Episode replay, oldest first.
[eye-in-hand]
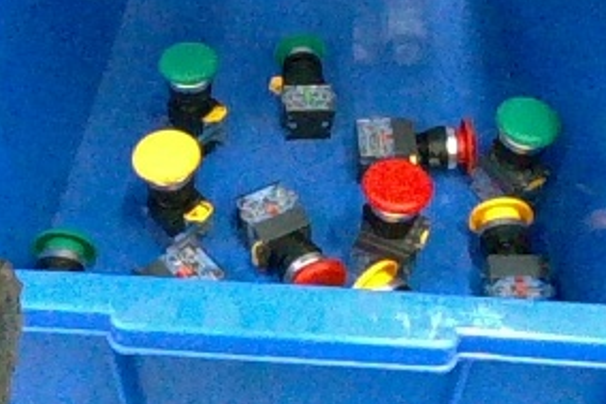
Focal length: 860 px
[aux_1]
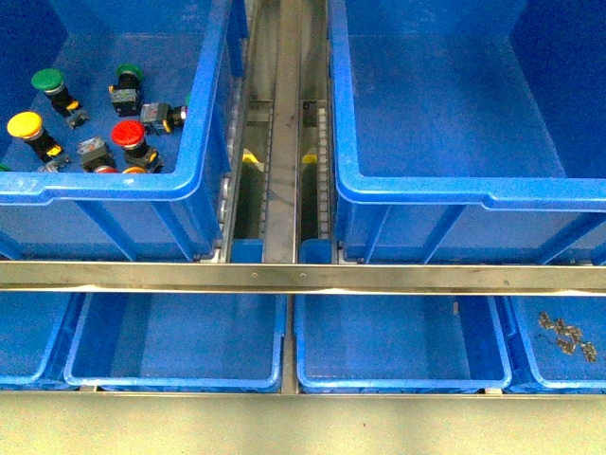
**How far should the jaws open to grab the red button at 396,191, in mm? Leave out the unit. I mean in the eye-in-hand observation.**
39

